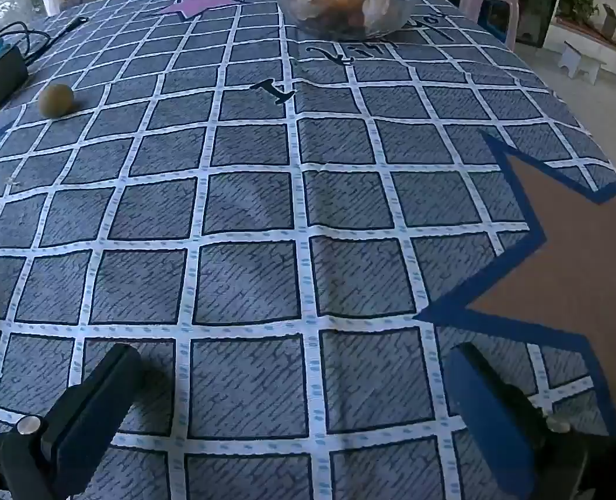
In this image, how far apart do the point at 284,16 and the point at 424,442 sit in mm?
344

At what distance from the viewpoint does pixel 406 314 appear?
123mm

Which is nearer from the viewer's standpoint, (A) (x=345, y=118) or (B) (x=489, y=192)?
(B) (x=489, y=192)

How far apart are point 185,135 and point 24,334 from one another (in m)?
0.127

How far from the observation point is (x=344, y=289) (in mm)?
127

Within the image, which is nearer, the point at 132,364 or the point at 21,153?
the point at 132,364

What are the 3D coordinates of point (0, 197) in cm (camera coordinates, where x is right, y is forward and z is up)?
(-18.0, 15.2, 3.1)

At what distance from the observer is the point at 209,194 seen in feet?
0.498

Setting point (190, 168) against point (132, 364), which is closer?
point (132, 364)

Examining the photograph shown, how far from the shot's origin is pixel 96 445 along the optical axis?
0.228 feet

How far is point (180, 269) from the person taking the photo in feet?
0.425

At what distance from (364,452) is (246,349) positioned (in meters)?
0.050

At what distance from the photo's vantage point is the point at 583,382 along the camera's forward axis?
0.338ft

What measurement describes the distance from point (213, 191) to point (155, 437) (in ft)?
0.338

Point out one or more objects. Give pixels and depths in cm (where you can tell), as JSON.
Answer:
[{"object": "glass bowl", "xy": [394, 17]}, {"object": "single yellow-green fruit", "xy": [56, 100], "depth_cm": 18.6}, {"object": "black power adapter", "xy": [0, 73]}]

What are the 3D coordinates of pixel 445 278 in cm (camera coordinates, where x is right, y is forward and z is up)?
(5.3, 13.1, -1.1)

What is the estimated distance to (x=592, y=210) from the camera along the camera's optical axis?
0.149 m

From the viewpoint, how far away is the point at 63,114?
19.7 cm
